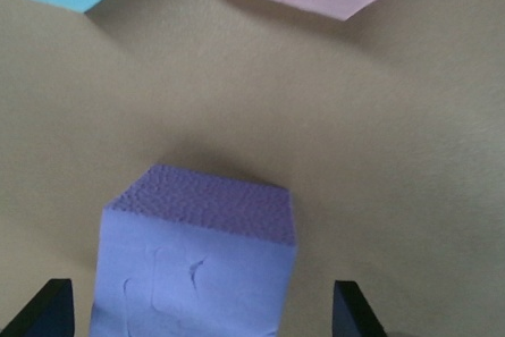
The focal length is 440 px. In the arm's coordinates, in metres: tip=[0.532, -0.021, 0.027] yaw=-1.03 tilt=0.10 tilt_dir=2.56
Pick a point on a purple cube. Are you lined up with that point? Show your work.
Purple cube: at (193, 300)
Spot straight below the gripper: (202, 305)
Error right in the picture ≈ 0.002 m
Error up in the picture ≈ 0.016 m
Picture right, in the arm's axes = (cos(yaw), sin(yaw)) = (cos(-1.03), sin(-1.03)) = (0.515, -0.857)
Picture up, in the arm's axes = (-sin(yaw), cos(yaw)) = (0.857, 0.515)
Move = error right × picture right + error up × picture up = 0.002 × (0.515, -0.857) + 0.016 × (0.857, 0.515) = (0.015, 0.007) m
Target = tip + move = (0.532, -0.021) + (0.015, 0.007) = (0.547, -0.014) m
Length of the move = √(0.015² + 0.007²) = 0.017 m
Lined up (within 0.02 m)? 0.017 < 0.02, so yes
